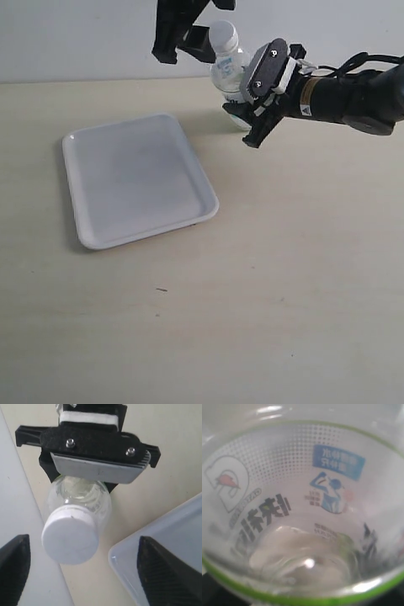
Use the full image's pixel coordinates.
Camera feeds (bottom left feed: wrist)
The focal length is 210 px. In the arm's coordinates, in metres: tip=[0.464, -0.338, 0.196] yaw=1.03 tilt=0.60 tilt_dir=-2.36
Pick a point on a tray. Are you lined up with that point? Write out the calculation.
Tray: pixel (177, 543)
Going straight down, the gripper lands at: (168, 490)
Error right in the picture ≈ 0.019 m
Error up in the picture ≈ -0.076 m
Picture right, in the arm's axes = (cos(yaw), sin(yaw)) = (cos(1.03), sin(1.03)) = (0.515, 0.857)
Picture up, in the arm's axes = (-sin(yaw), cos(yaw)) = (-0.857, 0.515)
Move = error right × picture right + error up × picture up = 0.019 × (0.515, 0.857) + (-0.076) × (-0.857, 0.515) = (0.075, -0.023) m
Target = tip + move = (0.464, -0.338) + (0.075, -0.023) = (0.539, -0.361) m
Distance to move = √(0.075² + (-0.023)²) = 0.078 m
Lined up (within 0.02 m)? 0.078 ≥ 0.02, so no
